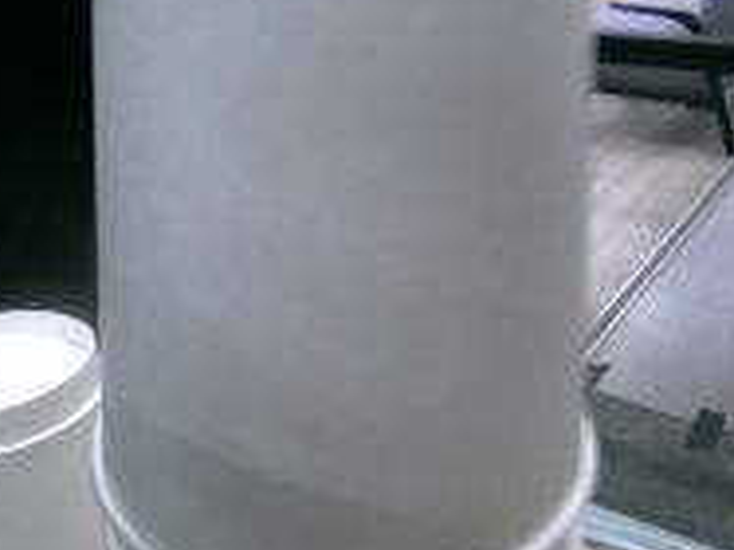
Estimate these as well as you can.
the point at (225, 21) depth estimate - 0.094 metres.
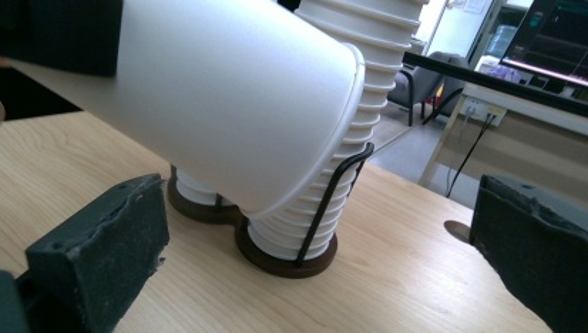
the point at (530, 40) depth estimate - 1.457 metres.
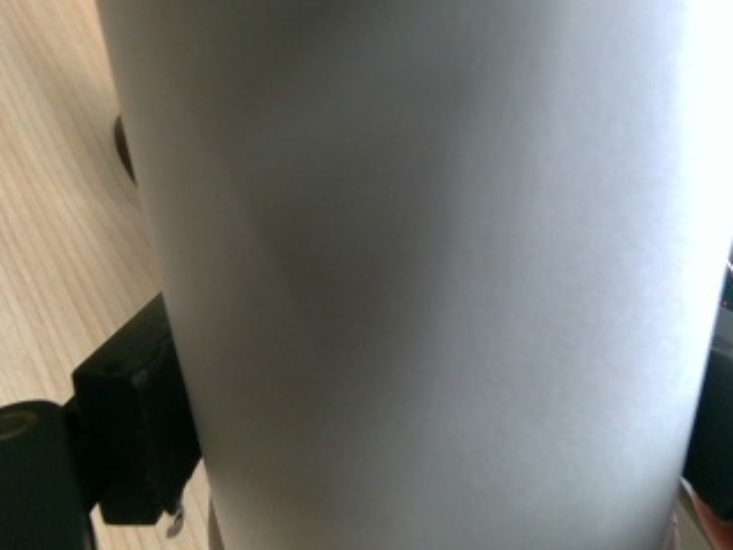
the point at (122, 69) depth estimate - 0.052 metres.
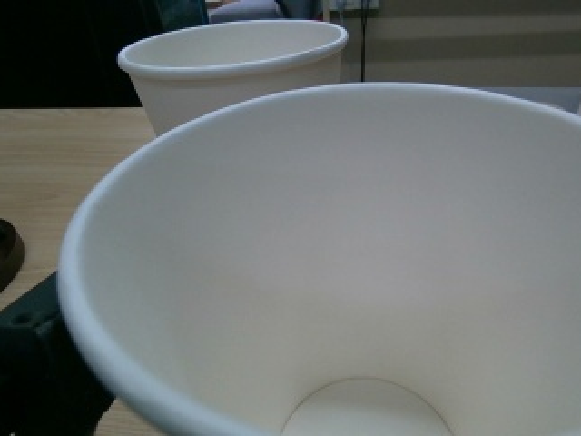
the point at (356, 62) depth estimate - 1.417 metres.
